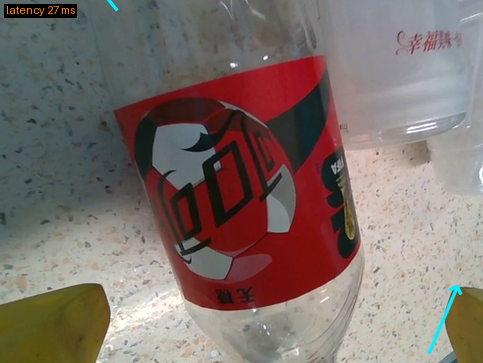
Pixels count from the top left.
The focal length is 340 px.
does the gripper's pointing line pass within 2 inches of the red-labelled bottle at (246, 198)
yes
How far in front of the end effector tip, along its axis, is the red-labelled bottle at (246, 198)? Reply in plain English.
Approx. 0.4 inches.
